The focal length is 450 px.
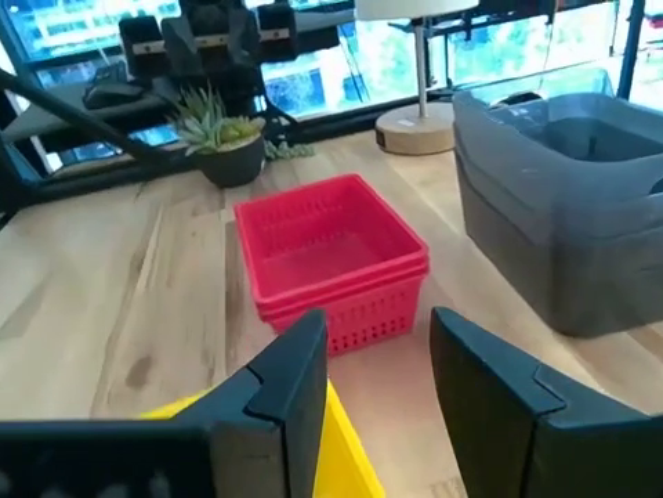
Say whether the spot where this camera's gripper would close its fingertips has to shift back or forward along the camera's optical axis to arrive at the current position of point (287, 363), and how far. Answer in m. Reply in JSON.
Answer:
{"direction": "back", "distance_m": 0.035}

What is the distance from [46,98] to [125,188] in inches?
6.07

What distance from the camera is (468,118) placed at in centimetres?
34.6

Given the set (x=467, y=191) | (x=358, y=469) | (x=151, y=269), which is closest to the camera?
(x=358, y=469)

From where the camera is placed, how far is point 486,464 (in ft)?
0.243

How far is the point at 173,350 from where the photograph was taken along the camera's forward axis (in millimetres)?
351

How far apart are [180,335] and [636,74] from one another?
3.956 metres

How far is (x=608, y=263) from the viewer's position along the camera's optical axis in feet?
0.858

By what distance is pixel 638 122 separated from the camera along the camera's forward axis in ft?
1.164

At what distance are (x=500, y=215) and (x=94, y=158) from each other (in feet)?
2.328

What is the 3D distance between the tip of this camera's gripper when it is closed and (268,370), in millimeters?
44

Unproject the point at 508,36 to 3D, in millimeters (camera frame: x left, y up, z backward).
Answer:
(-1298, 1551, -3246)

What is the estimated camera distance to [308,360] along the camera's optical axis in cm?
7.5

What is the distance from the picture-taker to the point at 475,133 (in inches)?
13.44

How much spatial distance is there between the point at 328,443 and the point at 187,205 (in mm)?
457

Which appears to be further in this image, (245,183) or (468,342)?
(245,183)

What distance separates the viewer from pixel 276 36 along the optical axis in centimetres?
50.6

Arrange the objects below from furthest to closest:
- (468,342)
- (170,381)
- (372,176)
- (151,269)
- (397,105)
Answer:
(397,105), (372,176), (151,269), (170,381), (468,342)

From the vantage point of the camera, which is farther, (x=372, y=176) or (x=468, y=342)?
(x=372, y=176)

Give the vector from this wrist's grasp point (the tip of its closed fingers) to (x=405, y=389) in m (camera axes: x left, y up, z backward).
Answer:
(-0.035, -0.070, -0.175)

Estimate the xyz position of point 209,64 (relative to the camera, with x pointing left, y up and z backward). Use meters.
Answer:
(0.134, 0.203, -0.494)

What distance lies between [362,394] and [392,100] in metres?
0.615

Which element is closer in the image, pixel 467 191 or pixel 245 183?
pixel 467 191

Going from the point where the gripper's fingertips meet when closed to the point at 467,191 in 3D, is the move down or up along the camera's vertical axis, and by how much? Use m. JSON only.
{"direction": "up", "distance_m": 0.069}

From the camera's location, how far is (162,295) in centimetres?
41.9

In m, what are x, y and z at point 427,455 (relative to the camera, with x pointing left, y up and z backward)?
(-0.053, -0.113, -0.243)

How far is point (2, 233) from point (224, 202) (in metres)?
0.314
